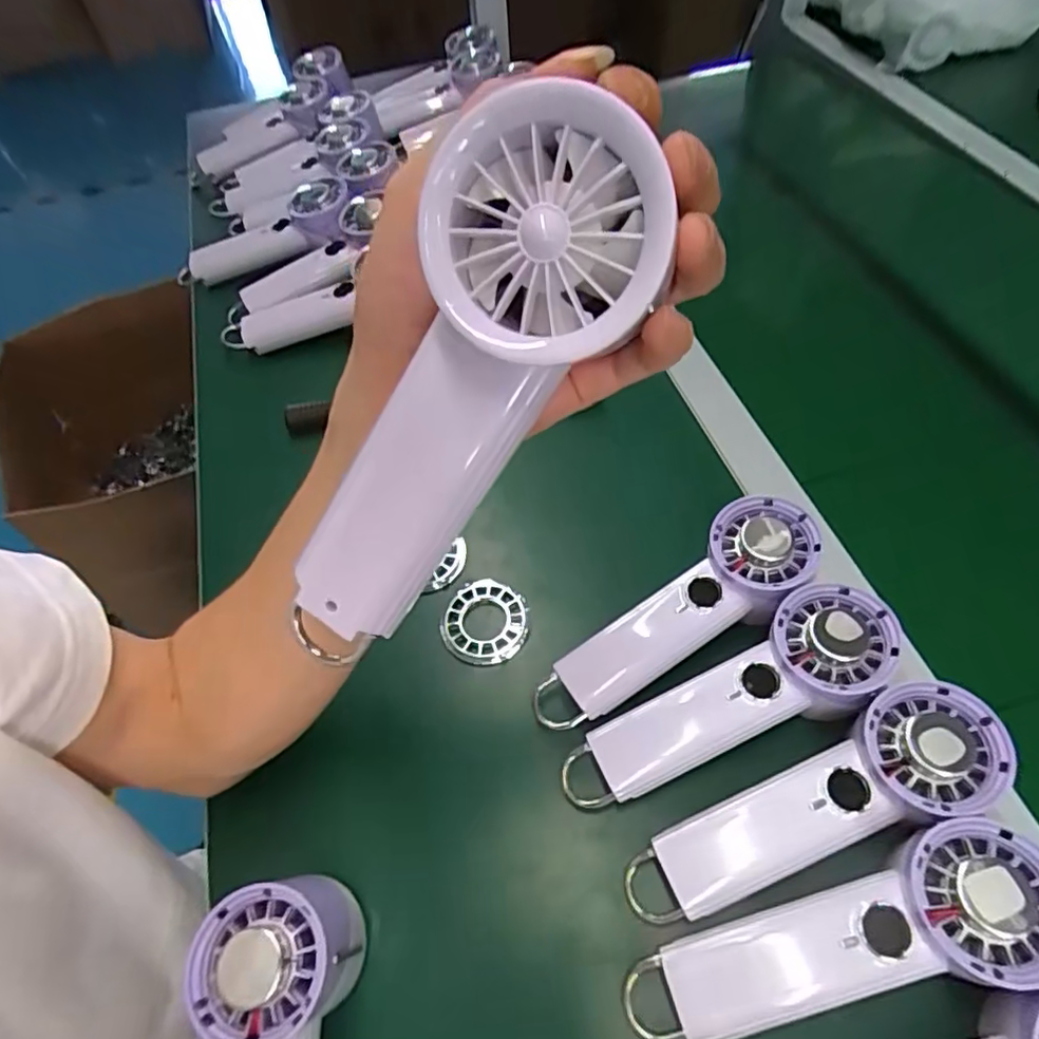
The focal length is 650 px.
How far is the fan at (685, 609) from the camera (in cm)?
39.6
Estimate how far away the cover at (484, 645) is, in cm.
43.2
